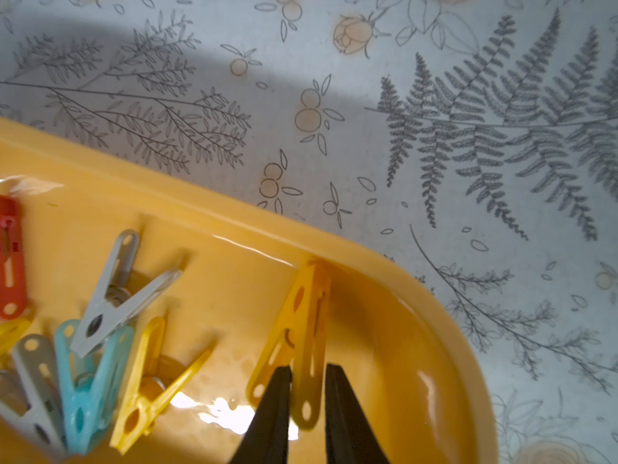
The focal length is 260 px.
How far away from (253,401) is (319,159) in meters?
0.112

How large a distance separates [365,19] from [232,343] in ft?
0.534

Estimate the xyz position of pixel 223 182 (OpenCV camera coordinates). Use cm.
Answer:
(-4.3, -2.3, 13.0)

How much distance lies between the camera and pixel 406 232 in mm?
127

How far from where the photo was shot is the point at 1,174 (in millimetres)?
127

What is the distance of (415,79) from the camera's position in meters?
0.127

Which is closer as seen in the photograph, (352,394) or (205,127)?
(352,394)

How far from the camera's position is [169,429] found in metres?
0.129

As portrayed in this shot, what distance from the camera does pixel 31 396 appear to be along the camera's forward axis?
0.118 metres

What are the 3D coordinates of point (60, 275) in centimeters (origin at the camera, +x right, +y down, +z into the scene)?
(-12.6, 2.0, 13.0)

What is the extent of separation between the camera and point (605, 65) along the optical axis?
0.407ft

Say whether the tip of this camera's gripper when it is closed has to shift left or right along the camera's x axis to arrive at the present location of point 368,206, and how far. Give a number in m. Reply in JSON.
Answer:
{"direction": "right", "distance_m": 0.029}

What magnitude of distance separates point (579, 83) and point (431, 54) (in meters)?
0.070

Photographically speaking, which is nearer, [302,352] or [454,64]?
[302,352]

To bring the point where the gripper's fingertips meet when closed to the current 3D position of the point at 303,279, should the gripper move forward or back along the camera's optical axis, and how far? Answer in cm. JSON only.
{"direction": "forward", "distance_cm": 2.0}

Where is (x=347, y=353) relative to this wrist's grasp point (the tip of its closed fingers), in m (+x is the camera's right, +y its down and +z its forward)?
(0.019, 0.004, 0.030)

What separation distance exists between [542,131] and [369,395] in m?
0.143

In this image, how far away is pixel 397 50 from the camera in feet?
0.419

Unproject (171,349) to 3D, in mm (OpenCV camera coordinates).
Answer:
(-69, 55, 129)

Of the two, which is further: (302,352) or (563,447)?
(563,447)

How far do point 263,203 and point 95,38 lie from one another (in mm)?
120

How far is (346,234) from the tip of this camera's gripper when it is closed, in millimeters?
62

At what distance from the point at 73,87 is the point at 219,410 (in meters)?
0.171

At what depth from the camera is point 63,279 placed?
13.0 cm

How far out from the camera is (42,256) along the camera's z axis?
0.427 ft
